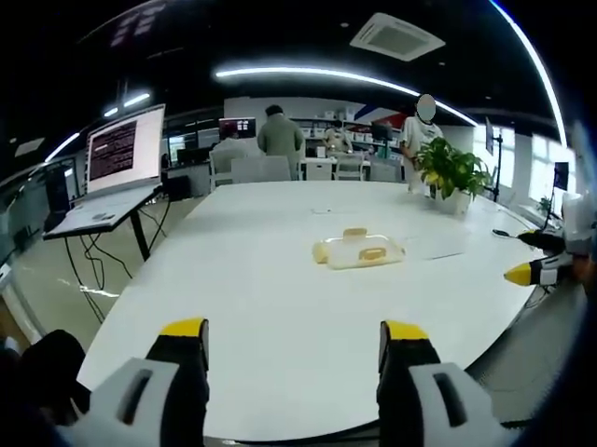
Pixel (215, 319) is how far from the camera? In m, please. No need to be exact. Number only.
=> 0.24
What's the distance to pixel (321, 345) from the camera position? In m, please. No need to be exact. Number only.
=> 0.21
If you measured straight from pixel (321, 345) to pixel (215, 319) with a ruler, what would you get? In m, please. No need to be exact. Number only.
=> 0.15
Quick sanity check: pixel (301, 186) more than 2m out from the camera? Yes or no?
=> No
how far between pixel (253, 198) and pixel (214, 81)
In m, please. No need to be exact. Number only.
=> 5.04
